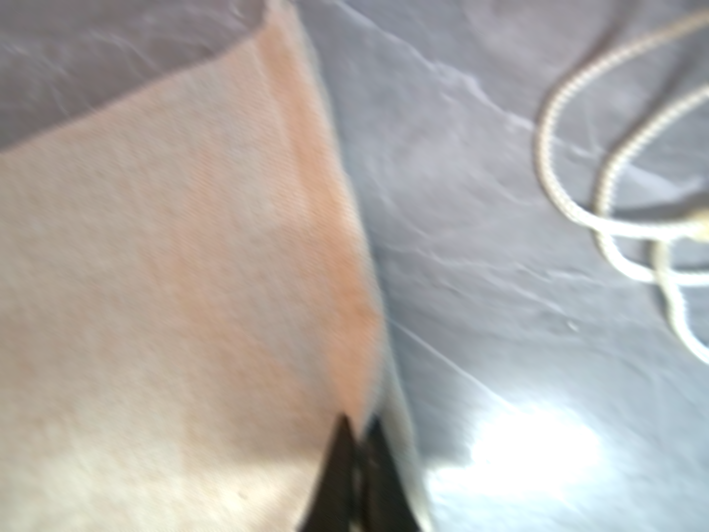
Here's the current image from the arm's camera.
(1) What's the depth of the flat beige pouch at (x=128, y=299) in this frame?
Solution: roughly 10.5 cm
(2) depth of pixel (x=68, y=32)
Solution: roughly 10.6 cm
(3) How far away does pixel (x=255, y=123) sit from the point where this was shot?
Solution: roughly 9.8 cm
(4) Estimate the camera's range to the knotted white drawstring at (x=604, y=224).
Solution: roughly 8.6 cm
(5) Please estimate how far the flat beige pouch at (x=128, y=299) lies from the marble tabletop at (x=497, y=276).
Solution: roughly 12.5 cm
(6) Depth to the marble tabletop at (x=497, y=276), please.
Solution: roughly 9.4 cm
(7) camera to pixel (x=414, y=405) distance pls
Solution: roughly 10.0 cm
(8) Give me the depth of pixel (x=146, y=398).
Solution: roughly 10.8 cm
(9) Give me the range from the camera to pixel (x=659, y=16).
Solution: roughly 8.3 cm
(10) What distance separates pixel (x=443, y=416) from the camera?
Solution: roughly 10.0 cm
